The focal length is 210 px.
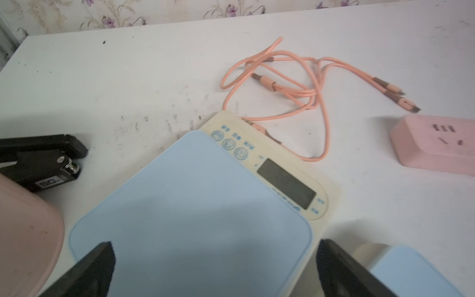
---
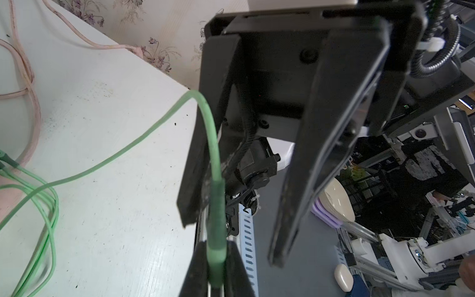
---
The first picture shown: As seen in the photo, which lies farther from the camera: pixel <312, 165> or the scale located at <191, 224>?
pixel <312, 165>
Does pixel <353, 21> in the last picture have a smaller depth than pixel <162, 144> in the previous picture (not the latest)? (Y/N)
Y
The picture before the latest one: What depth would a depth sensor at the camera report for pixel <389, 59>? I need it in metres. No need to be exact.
0.32
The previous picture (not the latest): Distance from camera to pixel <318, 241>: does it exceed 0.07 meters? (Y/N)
Y
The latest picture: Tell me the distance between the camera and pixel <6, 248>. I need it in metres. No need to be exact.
0.21
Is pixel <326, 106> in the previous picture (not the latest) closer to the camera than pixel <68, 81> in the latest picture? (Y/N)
Y
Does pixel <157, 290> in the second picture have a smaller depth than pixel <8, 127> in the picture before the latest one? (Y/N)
N
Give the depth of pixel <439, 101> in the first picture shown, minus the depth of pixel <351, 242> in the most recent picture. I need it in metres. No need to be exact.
-0.49
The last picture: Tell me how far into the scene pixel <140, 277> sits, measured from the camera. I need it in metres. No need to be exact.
0.29
